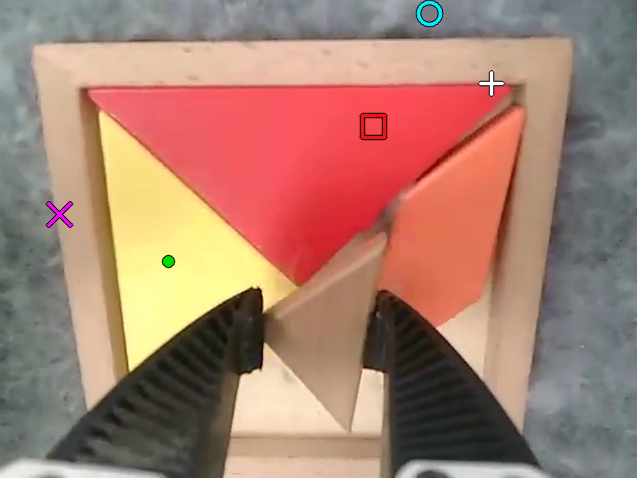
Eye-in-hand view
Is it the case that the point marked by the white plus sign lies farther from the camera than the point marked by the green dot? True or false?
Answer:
false
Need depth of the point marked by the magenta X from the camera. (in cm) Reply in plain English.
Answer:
The distance between the lens and the point marked by the magenta X is 14.1 centimetres.
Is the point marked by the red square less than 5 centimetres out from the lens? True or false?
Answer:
false
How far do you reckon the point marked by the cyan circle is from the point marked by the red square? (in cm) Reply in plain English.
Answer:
In the real scene, the point marked by the cyan circle and the point marked by the red square are separated by 3.0 centimetres, point to point.
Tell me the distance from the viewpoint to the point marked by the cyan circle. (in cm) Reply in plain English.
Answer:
From the lens, the point marked by the cyan circle is about 12.8 centimetres away.
